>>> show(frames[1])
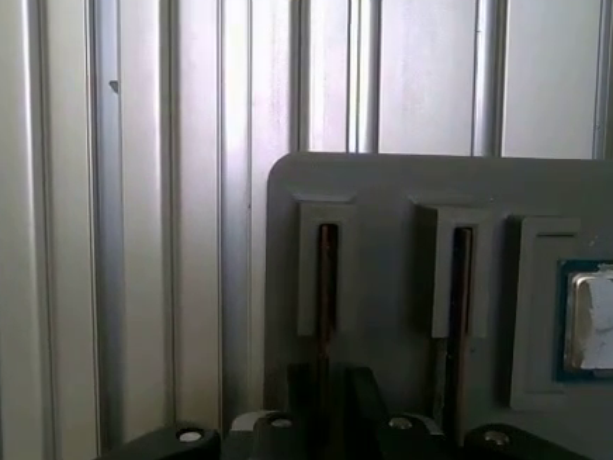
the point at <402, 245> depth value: 16.6 cm
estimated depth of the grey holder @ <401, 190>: 16.5 cm
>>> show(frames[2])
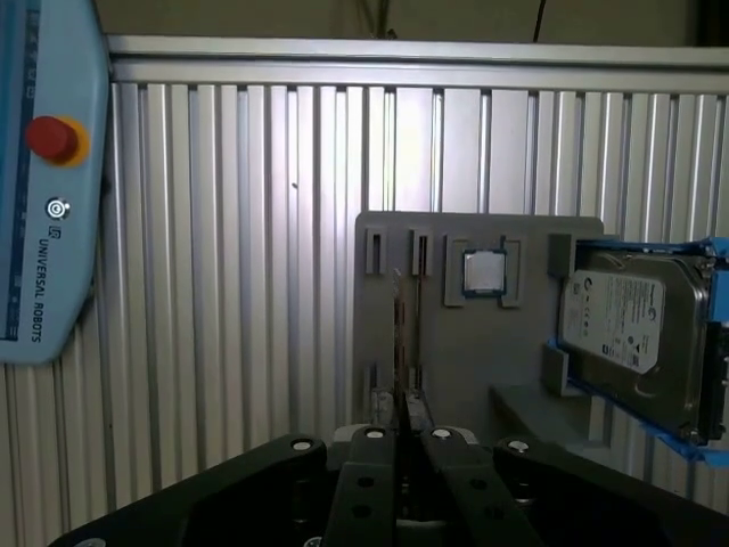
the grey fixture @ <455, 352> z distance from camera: 37.4 cm
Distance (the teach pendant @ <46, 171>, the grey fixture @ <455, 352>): 34.3 cm
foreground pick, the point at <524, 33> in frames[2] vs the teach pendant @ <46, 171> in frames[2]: The teach pendant @ <46, 171> in frames[2]
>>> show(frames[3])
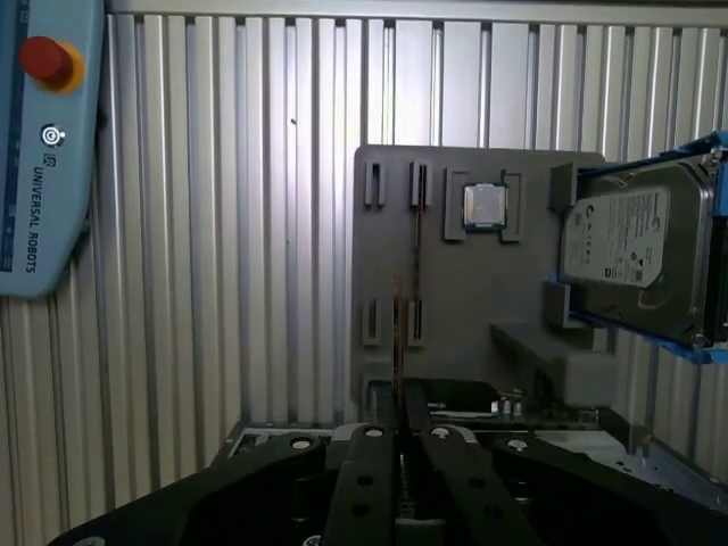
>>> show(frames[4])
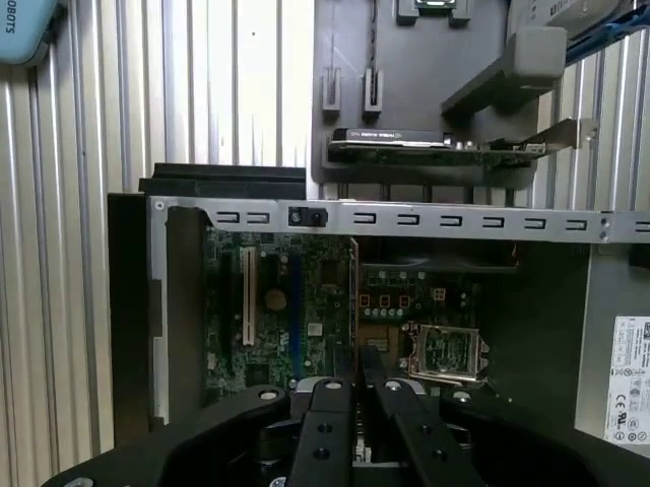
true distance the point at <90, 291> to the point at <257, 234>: 16.7 cm
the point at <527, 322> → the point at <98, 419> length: 39.5 cm
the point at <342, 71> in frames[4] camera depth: 35.0 cm
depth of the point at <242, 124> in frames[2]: 36.3 cm
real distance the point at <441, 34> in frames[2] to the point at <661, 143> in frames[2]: 77.4 cm
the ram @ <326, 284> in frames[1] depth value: 14.7 cm
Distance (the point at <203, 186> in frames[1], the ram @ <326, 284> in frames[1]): 5.3 cm
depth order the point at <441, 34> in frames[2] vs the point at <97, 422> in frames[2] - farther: The point at <441, 34> in frames[2]
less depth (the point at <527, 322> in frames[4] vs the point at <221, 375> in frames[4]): The point at <527, 322> in frames[4]
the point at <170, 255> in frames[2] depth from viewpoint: 36.9 cm
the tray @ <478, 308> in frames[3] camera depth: 37.2 cm
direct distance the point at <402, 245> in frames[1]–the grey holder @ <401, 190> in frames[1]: 1.6 cm
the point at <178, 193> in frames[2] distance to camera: 36.5 cm
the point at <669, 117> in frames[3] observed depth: 37.1 cm
